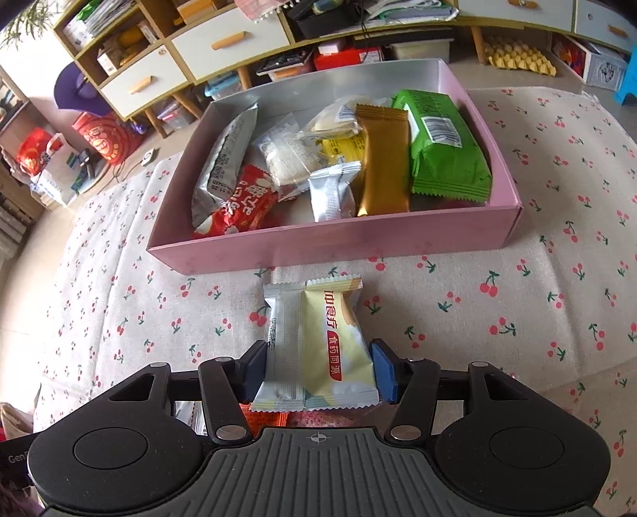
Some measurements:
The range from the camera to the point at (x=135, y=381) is 0.073 m.
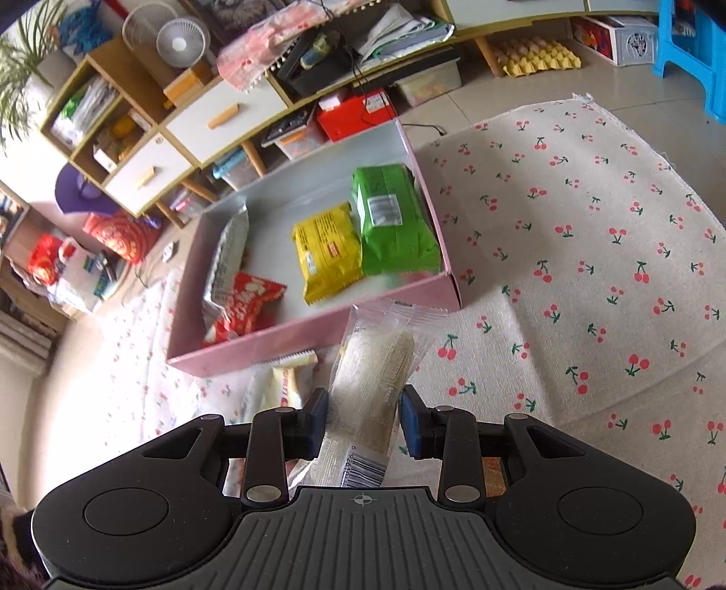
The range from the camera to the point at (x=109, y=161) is 0.878 m.
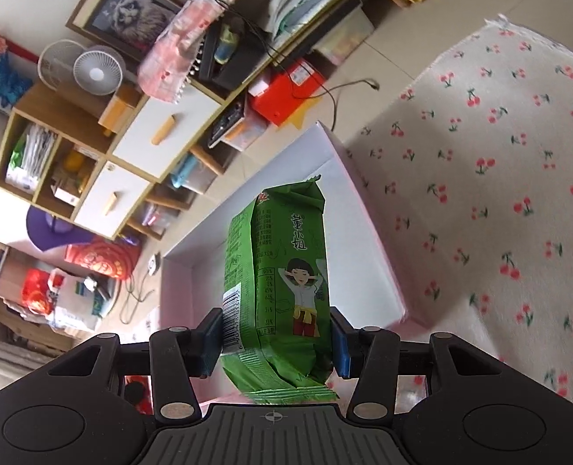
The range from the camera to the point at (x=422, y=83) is 0.267 m.
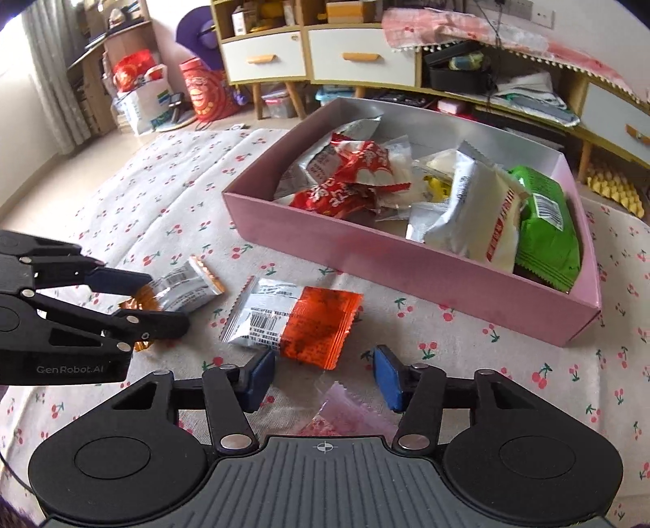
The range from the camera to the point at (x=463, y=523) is 0.033 m.
